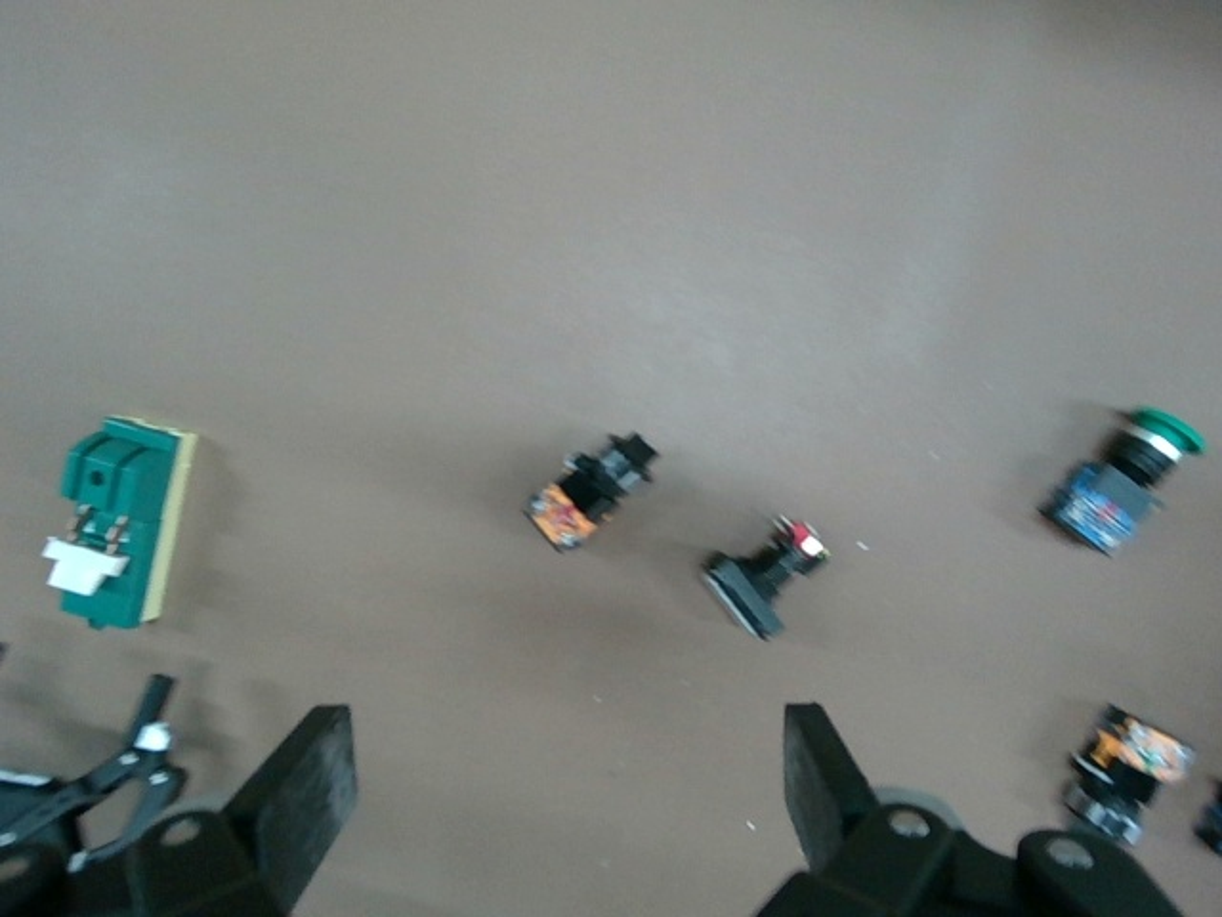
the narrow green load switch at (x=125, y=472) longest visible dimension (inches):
5
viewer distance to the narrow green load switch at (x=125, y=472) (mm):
408
